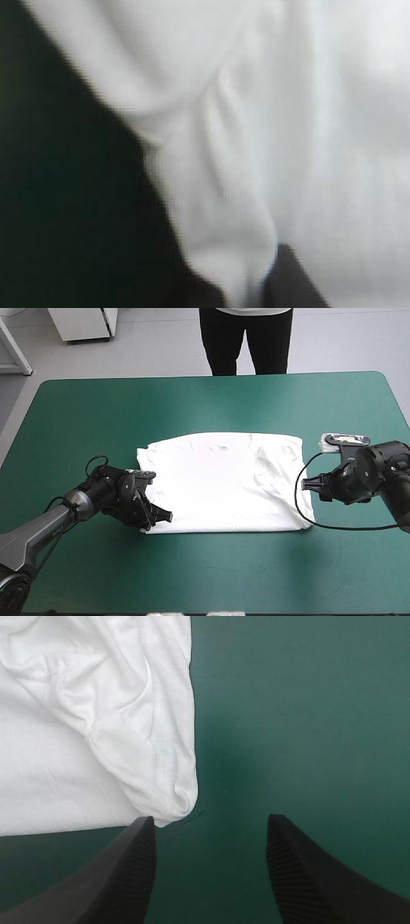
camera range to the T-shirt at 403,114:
10.6 cm.
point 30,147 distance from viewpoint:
10.5 cm.
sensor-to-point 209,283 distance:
9.8 cm.
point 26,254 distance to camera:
11.2 cm.
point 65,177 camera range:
10.8 cm.
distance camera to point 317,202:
11.0 cm.
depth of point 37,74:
10.1 cm.
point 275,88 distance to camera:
10.2 cm.
